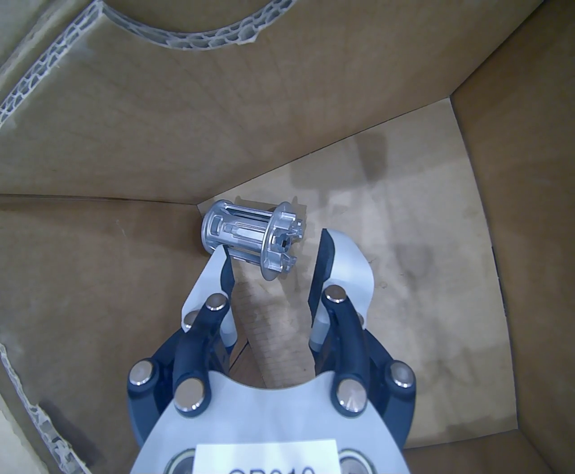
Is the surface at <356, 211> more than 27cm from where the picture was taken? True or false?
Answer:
false
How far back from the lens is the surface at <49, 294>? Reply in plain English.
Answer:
The depth is 8.5cm.
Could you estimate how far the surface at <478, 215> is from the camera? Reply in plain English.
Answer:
I'd say 15.5cm.
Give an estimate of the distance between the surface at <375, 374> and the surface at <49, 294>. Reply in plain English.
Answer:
Close to 13.0cm.
